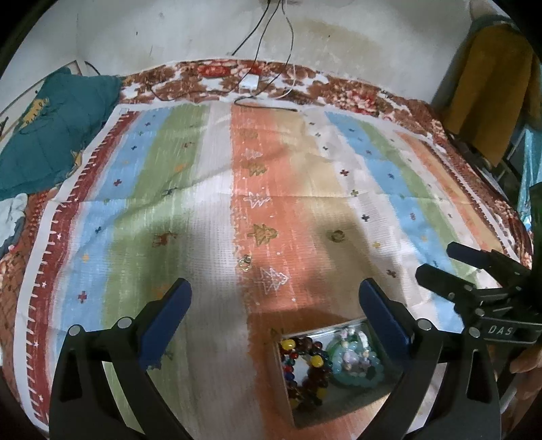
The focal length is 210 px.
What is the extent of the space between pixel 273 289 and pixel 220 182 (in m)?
0.191

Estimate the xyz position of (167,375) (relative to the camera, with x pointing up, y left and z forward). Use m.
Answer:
(-0.157, 0.111, 0.151)

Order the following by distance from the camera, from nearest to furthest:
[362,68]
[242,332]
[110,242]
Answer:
[242,332] < [110,242] < [362,68]

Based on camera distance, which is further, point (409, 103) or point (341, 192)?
point (409, 103)

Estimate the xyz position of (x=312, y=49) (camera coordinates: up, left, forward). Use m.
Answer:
(0.801, -0.175, 0.698)

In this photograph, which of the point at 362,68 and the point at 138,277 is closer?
the point at 138,277

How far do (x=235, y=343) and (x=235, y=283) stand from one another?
0.074 meters

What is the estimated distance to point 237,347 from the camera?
195 millimetres

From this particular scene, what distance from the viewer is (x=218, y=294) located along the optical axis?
0.229 metres

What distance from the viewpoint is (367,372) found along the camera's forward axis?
0.616 ft

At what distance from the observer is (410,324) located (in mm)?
62

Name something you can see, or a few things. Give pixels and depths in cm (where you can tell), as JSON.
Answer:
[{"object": "open metal tin", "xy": [342, 411]}, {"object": "dark multicolour bead bracelet", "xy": [306, 365]}, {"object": "teal pillow", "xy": [50, 128]}, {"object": "pale green bead bracelet", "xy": [356, 358]}, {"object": "floral bedspread", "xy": [356, 91], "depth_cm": 77.2}, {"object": "striped cloth", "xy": [190, 202], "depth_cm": 30.1}]

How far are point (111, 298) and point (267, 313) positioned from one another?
0.663 ft

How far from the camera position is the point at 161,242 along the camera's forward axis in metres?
0.257

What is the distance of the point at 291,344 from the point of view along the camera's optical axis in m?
0.194

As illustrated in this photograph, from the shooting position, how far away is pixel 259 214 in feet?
1.043

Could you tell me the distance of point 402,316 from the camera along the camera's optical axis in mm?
68

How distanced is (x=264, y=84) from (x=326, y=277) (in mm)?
740
